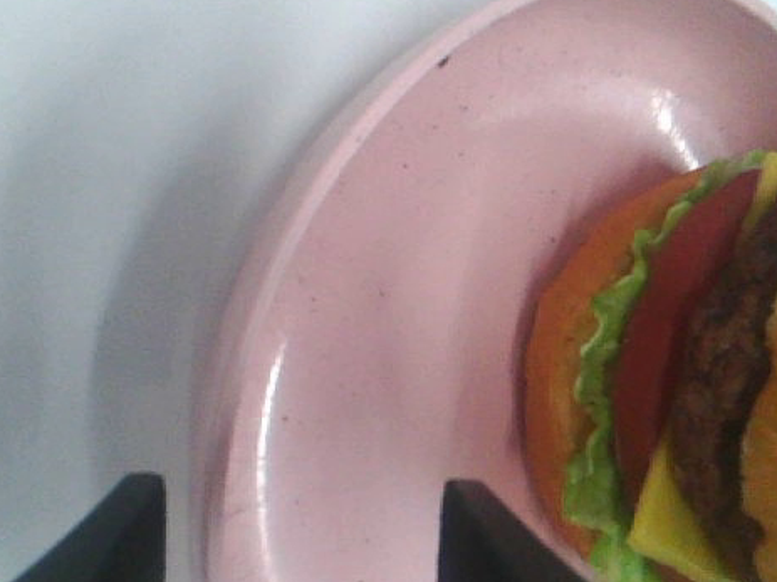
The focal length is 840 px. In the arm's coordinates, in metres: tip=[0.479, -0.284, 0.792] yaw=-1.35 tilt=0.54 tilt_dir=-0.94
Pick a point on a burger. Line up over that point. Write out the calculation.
Burger: at (715, 403)
Spot straight below the gripper: (230, 478)
Gap right in the image ≈ 0.082 m
Gap up in the image ≈ 0.011 m
Image right, in the arm's axes = (cos(yaw), sin(yaw)) = (cos(-1.35), sin(-1.35)) = (0.219, -0.976)
Image up, in the arm's axes = (-sin(yaw), cos(yaw)) = (0.976, 0.219)
Move = gap right * image right + gap up * image up = 0.082 * (0.219, -0.976) + 0.011 * (0.976, 0.219) = (0.029, -0.078) m
New position = tip + move = (0.479, -0.284) + (0.029, -0.078) = (0.508, -0.362) m
Length of the move = sqrt(0.029^2 + (-0.078)^2) = 0.083 m
Lined up before moving (within 0.02 m)? 0.083 >= 0.02, so no
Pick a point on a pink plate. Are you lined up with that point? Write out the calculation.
Pink plate: at (346, 450)
Spot straight below the gripper: (230, 478)
Gap right in the image ≈ 0.026 m
Gap up in the image ≈ 0.000 m
Image right, in the arm's axes = (cos(yaw), sin(yaw)) = (cos(-1.35), sin(-1.35)) = (0.219, -0.976)
Image up, in the arm's axes = (-sin(yaw), cos(yaw)) = (0.976, 0.219)
Move = gap right * image right + gap up * image up = 0.026 * (0.219, -0.976) + 0.000 * (0.976, 0.219) = (0.006, -0.025) m
New position = tip + move = (0.479, -0.284) + (0.006, -0.025) = (0.485, -0.309) m
Length of the move = sqrt(0.006^2 + (-0.025)^2) = 0.026 m
Lined up (within 0.02 m)? 0.026 >= 0.02, so no
